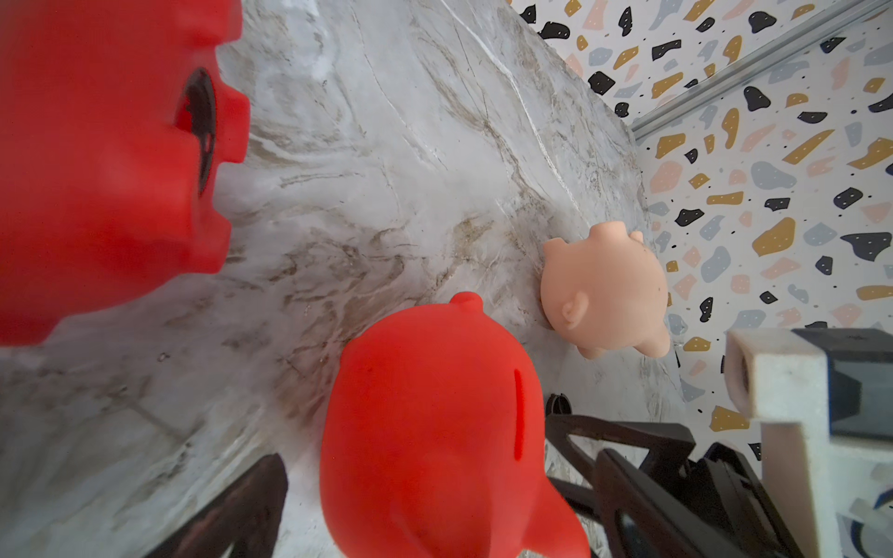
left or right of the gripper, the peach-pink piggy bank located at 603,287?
I'd say right.
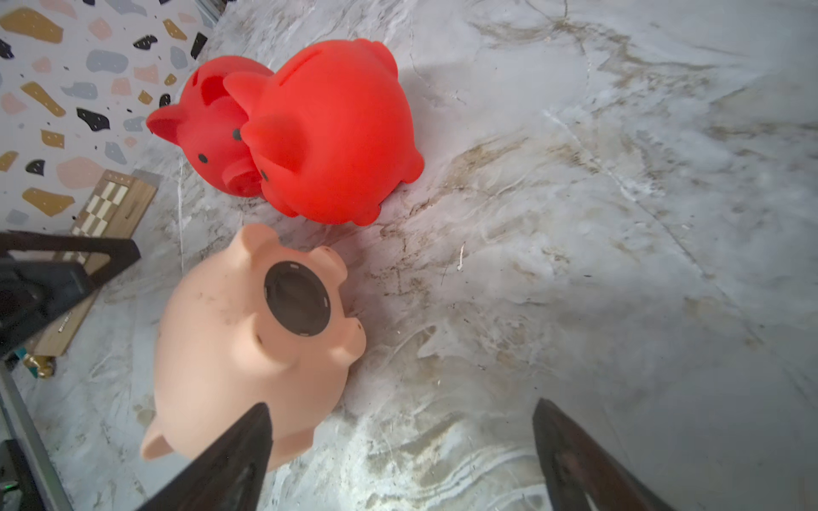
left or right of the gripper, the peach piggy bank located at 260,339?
I'd say left.
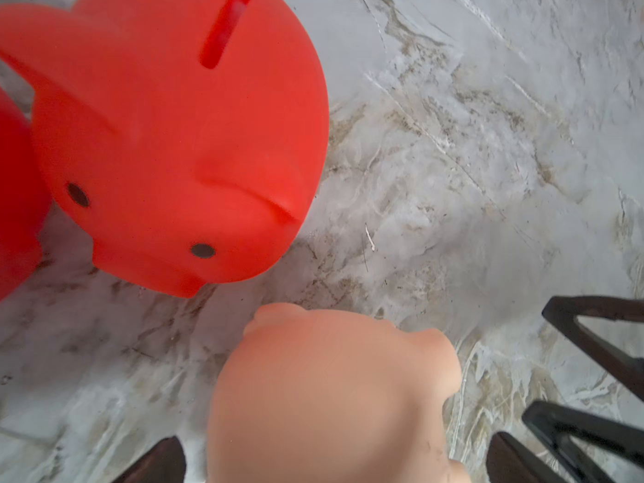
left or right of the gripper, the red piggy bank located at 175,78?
I'd say left.
